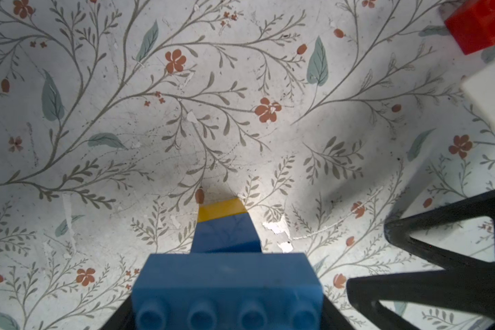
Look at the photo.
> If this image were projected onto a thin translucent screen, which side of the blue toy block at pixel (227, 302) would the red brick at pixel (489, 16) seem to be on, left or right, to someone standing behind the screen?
left
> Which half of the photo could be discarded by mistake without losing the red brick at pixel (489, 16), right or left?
left
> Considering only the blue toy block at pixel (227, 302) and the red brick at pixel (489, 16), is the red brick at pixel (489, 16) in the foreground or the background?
the background
